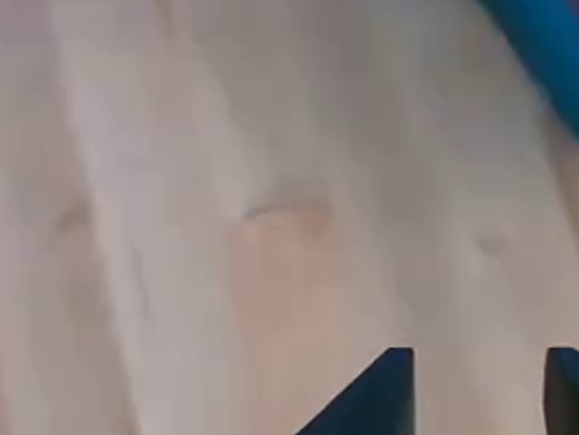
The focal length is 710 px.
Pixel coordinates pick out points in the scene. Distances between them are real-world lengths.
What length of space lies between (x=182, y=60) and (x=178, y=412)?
13.8cm

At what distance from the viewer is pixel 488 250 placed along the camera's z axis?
27.1cm

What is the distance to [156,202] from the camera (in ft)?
0.95

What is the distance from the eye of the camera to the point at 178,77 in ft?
0.99

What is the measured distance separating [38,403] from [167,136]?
0.361 ft

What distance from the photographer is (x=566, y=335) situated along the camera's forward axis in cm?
25.9

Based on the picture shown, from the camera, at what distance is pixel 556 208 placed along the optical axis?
0.27 meters

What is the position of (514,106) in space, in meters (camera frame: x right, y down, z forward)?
(0.092, -0.046, 0.284)

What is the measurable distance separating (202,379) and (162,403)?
0.054ft

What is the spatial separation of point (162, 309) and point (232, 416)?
4.8 cm

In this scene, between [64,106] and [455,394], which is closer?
[455,394]

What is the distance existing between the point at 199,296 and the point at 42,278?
2.30 inches

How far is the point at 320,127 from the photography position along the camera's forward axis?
0.952 feet

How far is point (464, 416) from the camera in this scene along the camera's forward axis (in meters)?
0.26

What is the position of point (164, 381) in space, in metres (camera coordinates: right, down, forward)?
(-0.045, 0.061, 0.272)

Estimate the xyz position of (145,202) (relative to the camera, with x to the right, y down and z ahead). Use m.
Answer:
(-0.053, -0.005, 0.290)

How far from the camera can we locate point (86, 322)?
11.04 inches

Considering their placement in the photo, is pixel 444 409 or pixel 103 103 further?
pixel 103 103

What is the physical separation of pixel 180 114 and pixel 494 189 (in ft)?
0.42

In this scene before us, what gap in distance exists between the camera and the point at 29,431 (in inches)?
10.73

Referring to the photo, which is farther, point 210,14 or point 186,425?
point 210,14
